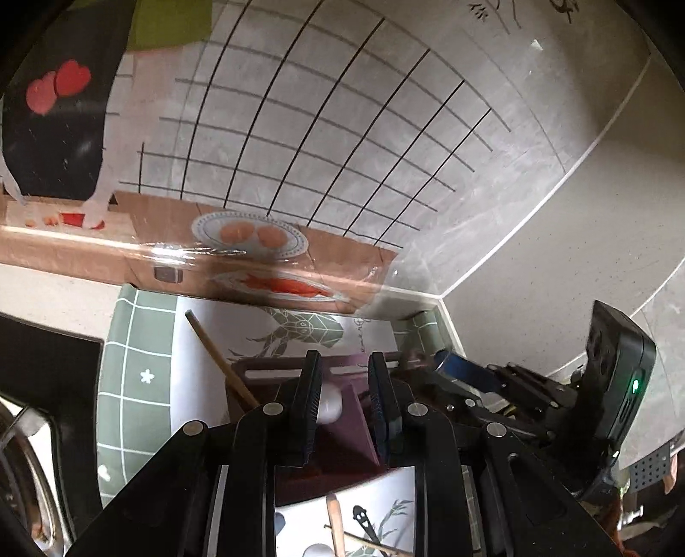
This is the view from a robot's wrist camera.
For the point at (x=255, y=158) and the point at (x=308, y=283), which is farther from the camera?
Answer: point at (x=308, y=283)
the camera and the point at (x=161, y=223) more than 430 mm apart?
Answer: No
Give the range difference of the point at (x=522, y=209) relative to the point at (x=504, y=178). Answer in millimetres.
Answer: 46
From this vantage point, how far off is the point at (x=495, y=367) in millimetres?
Answer: 179
distance from camera to the point at (x=212, y=245) in millimetres?
Answer: 231
Any idea how far the point at (x=308, y=283) is from the point at (x=161, y=223) in millimetres?
Answer: 172
How far is it from the point at (x=212, y=245) over to the point at (x=522, y=209) in millimetres?
Answer: 372
